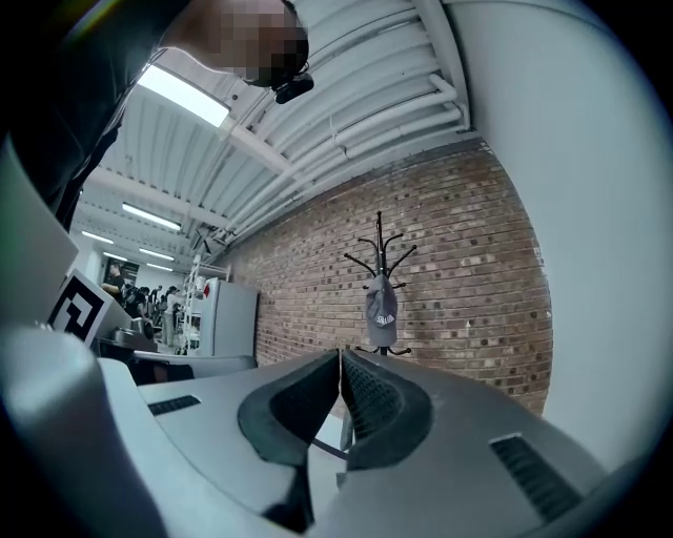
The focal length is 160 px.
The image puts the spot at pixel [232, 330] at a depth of 1.5 metres.
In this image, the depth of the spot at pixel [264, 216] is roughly 2.1 metres.
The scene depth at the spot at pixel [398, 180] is 1.2 metres.
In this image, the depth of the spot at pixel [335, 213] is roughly 1.5 metres.
